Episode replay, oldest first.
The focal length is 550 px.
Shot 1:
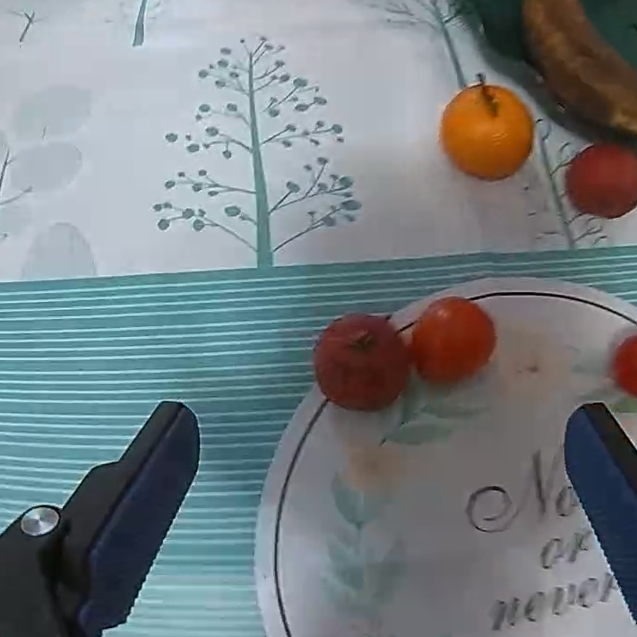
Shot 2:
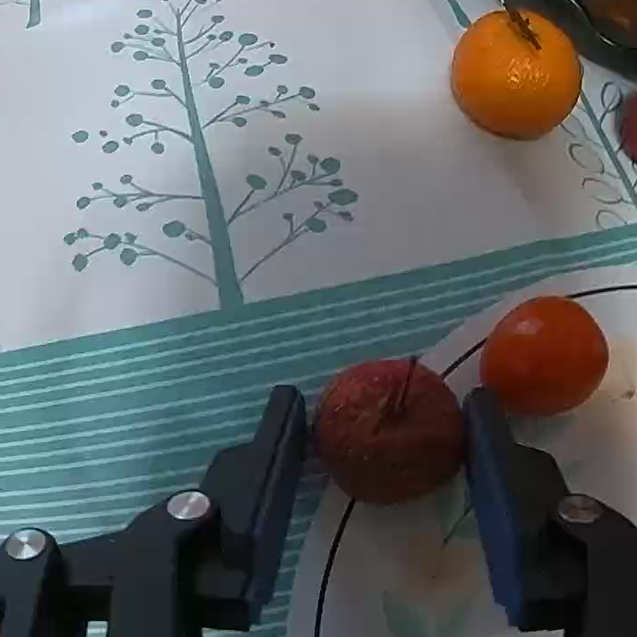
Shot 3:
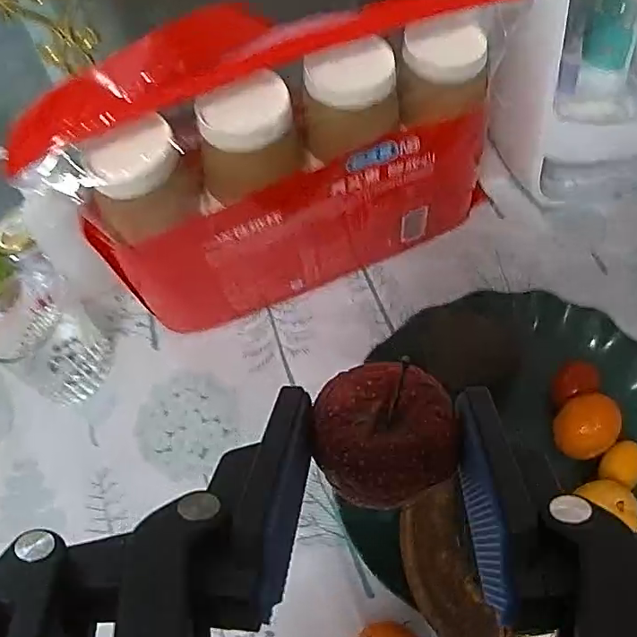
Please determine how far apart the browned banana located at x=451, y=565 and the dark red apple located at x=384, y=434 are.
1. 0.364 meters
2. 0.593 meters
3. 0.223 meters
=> 3.
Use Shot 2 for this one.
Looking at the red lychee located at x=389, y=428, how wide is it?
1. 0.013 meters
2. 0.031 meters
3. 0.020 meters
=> 2.
